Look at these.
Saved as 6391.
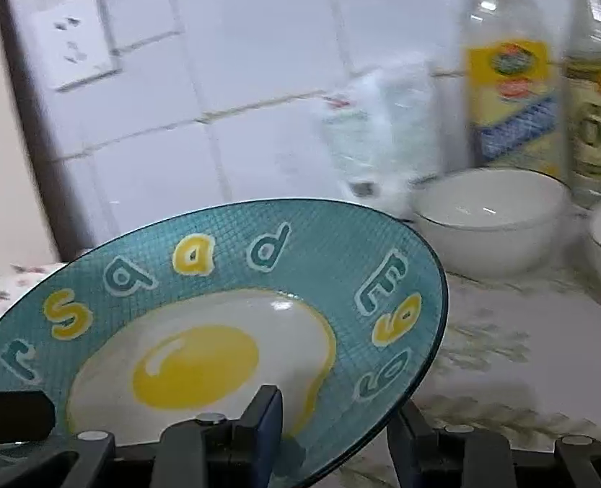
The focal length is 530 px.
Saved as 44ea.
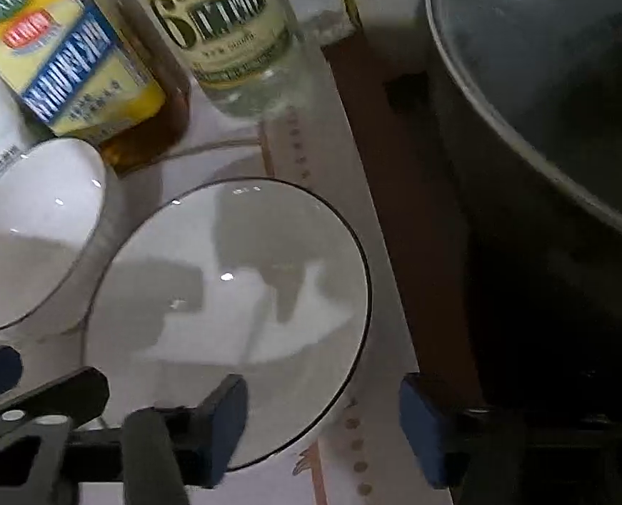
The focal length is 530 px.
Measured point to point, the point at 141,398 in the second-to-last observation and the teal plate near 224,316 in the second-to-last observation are 5.0 centimeters apart.
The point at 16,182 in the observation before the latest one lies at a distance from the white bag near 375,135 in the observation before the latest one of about 39.5 centimeters.
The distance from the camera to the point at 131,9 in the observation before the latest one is 48.8 centimeters.
